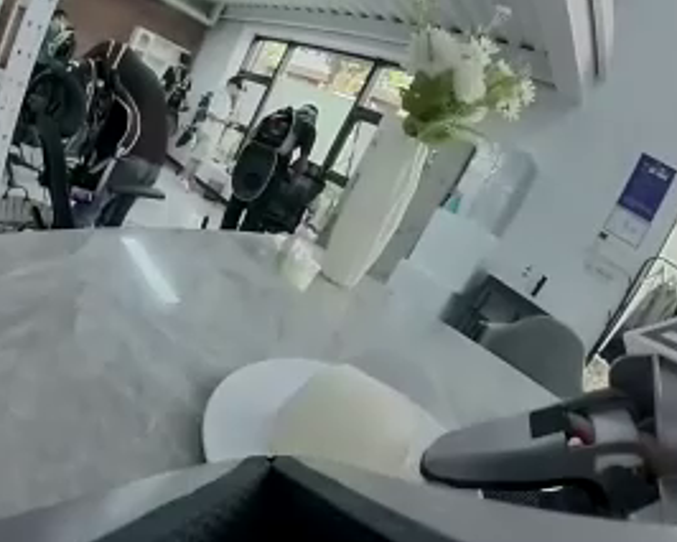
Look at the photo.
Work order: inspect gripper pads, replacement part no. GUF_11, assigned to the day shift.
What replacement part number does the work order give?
Part no. GUF_11

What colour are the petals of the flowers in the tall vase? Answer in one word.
White

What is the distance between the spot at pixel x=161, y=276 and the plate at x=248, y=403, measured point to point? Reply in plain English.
Approximately 0.15 m.

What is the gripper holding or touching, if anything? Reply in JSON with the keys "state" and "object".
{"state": "touching", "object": "pale cream item on the white plate"}

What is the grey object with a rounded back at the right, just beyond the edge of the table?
It is a grey chair.

